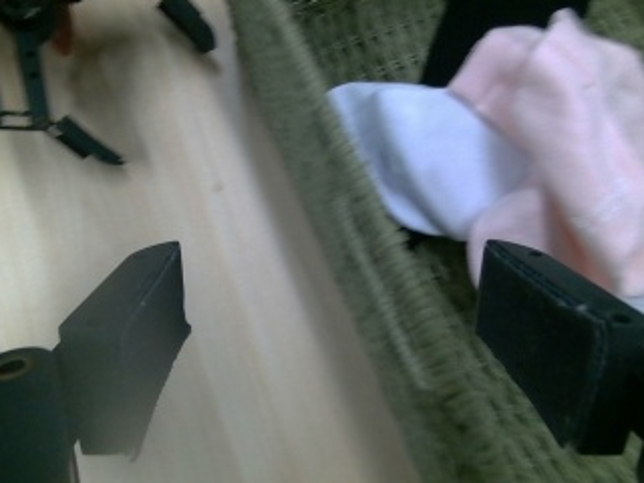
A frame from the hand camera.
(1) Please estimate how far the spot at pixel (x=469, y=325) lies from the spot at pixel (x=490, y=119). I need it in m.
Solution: ~0.107 metres
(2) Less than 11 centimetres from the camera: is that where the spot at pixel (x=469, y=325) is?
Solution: nope
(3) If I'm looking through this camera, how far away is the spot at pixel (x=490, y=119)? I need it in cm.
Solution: ~22.9 centimetres
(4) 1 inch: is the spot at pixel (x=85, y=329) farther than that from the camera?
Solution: yep
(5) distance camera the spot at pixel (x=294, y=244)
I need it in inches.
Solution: ~9.9 inches
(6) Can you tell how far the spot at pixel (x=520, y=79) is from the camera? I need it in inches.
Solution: ~8.3 inches
